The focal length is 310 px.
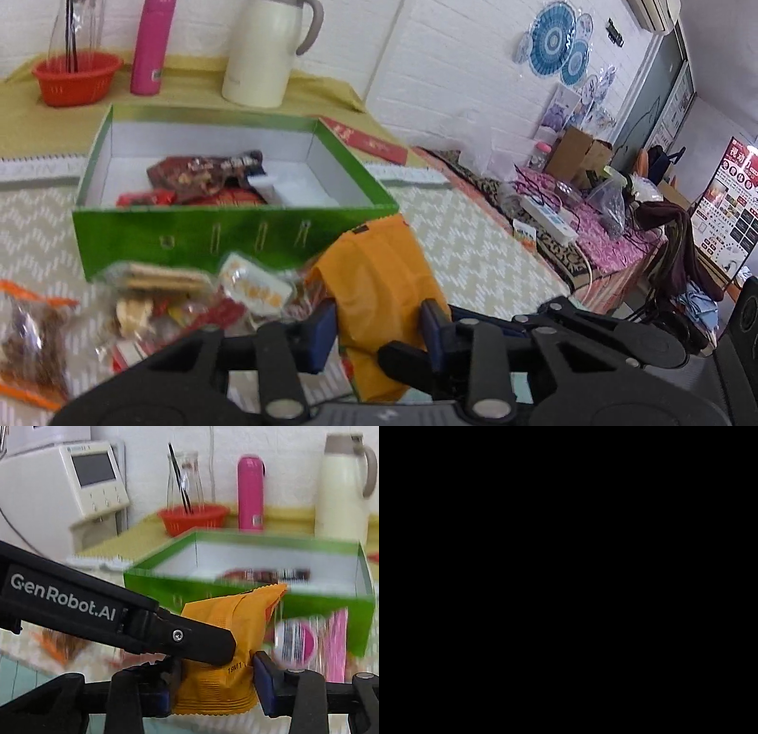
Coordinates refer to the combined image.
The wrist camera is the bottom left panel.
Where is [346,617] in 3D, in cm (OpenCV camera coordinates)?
(14.3, 3.5, 26.2)

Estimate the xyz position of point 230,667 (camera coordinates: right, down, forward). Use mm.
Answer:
(16, 36, 124)

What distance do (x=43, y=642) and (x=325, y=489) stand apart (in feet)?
2.083

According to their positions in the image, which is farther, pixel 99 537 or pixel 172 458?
pixel 99 537

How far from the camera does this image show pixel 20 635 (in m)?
0.372

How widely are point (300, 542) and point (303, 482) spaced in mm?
368

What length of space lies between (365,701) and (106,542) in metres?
0.779

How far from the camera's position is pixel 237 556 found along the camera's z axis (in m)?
0.519

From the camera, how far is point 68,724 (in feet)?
0.214

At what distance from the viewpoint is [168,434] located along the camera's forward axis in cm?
85.7

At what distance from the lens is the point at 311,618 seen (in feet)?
0.935

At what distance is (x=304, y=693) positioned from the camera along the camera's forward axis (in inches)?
3.13

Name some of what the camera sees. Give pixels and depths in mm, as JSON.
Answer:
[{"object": "white appliance", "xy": [57, 485], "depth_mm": 785}, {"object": "orange snack bag", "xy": [224, 688], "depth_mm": 119}, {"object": "pink packet", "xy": [314, 642], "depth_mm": 252}]

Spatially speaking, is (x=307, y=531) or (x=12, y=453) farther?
(x=12, y=453)

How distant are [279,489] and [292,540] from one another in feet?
1.214

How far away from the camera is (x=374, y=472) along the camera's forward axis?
0.539m

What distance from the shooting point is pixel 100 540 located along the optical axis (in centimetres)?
94.7

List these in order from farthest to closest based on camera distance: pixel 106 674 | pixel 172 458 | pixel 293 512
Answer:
pixel 293 512, pixel 172 458, pixel 106 674
